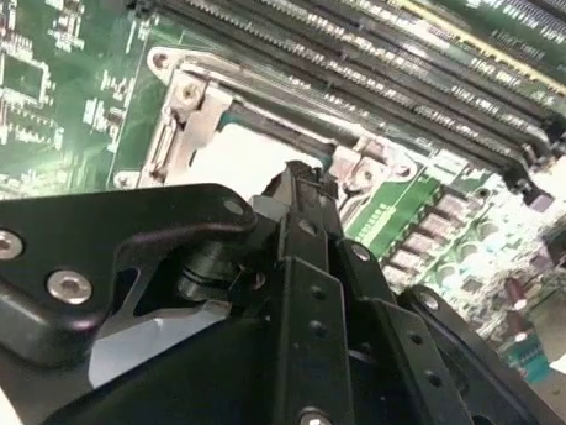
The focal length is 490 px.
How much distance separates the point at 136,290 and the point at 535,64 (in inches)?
5.38

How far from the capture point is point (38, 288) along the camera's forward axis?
65mm

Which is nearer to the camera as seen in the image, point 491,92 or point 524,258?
point 491,92

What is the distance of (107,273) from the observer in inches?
2.91

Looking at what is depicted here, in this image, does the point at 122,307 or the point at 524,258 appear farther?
the point at 524,258

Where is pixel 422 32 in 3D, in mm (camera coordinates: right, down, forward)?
(42, -55, 150)

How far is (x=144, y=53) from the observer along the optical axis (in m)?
0.16

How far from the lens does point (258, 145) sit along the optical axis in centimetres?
17.3

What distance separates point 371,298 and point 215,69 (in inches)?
3.82

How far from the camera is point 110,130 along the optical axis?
18.4 cm

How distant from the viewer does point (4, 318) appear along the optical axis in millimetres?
64

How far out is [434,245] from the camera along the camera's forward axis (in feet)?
0.66

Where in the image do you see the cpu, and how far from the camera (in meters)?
(241, 153), 0.176 meters

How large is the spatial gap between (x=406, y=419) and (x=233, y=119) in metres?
0.12

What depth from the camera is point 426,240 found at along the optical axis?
0.19m

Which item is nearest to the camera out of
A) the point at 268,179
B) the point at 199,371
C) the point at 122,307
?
the point at 199,371

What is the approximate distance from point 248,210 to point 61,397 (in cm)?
5.9

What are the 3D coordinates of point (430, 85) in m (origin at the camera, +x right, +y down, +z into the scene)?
(0.048, -0.041, 0.161)
